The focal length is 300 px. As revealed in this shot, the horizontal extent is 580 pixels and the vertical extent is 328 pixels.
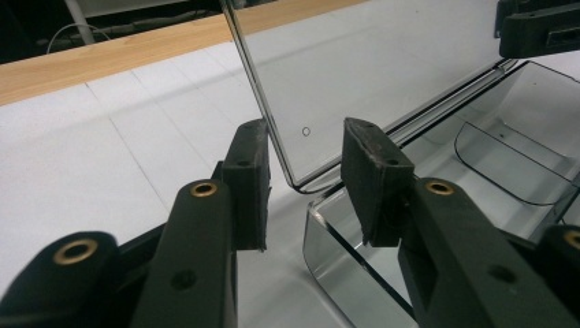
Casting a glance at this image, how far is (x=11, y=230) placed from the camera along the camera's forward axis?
0.441 feet

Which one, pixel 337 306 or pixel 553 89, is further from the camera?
pixel 553 89

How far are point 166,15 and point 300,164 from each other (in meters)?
1.827

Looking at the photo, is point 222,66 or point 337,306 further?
point 222,66

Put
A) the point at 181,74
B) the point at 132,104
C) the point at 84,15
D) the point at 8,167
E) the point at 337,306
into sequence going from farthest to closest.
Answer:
the point at 84,15
the point at 181,74
the point at 132,104
the point at 8,167
the point at 337,306

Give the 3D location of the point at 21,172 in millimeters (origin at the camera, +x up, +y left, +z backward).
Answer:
(-4, 143, -156)

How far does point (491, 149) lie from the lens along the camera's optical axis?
18.8cm

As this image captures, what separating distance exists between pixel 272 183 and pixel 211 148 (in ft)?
0.149

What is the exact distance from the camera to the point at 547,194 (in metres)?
0.165

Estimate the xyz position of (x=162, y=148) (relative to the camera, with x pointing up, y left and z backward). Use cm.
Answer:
(1.0, 7.5, -17.4)

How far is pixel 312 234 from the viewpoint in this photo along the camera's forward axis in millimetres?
107

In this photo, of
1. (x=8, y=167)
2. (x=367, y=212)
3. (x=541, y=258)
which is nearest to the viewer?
(x=541, y=258)

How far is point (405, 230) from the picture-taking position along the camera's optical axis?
3.16 inches

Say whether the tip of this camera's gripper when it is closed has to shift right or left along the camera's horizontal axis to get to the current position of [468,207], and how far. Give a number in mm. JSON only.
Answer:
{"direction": "right", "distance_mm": 37}

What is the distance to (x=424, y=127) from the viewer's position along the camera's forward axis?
0.130 meters

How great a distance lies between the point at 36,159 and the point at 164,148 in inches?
2.67

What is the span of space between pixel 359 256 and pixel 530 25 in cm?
16.3

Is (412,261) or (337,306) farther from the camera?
(337,306)

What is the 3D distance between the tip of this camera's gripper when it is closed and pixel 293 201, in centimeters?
5.2

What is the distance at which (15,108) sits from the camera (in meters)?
0.188

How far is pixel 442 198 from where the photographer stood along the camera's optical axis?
7.2 centimetres

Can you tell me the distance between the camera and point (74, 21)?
46.97 inches

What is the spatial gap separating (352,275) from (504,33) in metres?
0.163

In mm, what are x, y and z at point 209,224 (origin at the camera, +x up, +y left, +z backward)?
(-13, 17, -64)

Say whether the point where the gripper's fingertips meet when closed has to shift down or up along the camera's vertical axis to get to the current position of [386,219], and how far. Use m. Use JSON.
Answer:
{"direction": "down", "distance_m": 0.020}

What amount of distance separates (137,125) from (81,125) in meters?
0.033

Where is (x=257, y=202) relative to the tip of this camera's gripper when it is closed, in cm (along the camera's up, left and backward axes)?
(-1.5, 1.4, 2.7)
